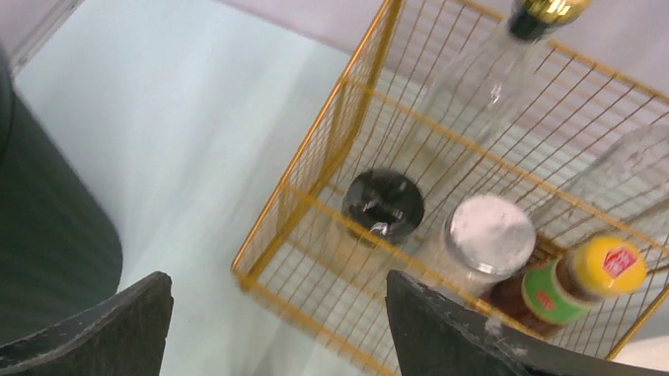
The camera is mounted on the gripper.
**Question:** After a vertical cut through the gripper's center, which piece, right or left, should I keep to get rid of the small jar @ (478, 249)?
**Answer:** Left

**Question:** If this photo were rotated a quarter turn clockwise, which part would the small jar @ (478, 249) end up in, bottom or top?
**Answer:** Bottom

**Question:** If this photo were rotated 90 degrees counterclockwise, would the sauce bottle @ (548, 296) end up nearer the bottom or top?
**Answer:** Top

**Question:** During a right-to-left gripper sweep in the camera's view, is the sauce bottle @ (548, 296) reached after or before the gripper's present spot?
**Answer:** Before

